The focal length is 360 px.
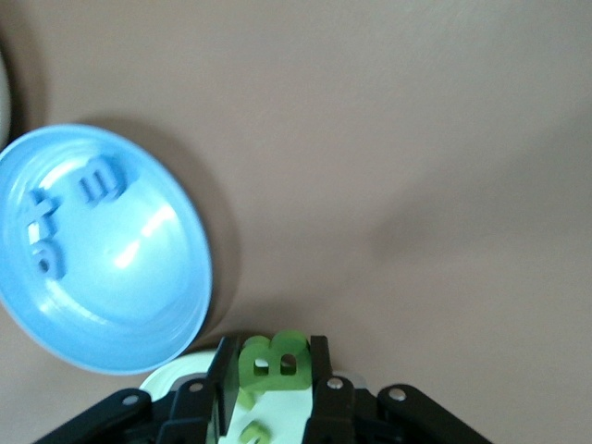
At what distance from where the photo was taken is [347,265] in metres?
0.259

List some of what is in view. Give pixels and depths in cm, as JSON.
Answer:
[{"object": "green foam letter", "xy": [270, 359], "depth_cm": 14.9}]

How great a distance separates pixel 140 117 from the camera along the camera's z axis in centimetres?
26.0

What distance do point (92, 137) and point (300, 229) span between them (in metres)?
0.165

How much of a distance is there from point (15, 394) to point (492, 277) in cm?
46.1

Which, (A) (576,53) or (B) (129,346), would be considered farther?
(B) (129,346)

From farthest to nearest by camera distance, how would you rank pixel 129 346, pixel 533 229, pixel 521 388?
pixel 129 346 → pixel 521 388 → pixel 533 229

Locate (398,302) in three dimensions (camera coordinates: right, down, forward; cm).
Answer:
(7.3, 5.8, 25.9)

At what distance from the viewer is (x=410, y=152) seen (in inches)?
9.10

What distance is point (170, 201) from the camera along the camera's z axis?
266mm

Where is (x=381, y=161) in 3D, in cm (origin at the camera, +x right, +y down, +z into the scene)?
(5.5, -4.1, 23.6)

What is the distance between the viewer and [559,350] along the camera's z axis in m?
0.246

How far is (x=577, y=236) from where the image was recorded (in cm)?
22.5

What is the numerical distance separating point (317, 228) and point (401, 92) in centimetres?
10.5

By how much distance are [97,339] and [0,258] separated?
4.27 inches

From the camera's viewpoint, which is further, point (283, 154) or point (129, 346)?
point (129, 346)

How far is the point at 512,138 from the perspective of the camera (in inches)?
8.58

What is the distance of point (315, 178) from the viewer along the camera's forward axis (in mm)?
247
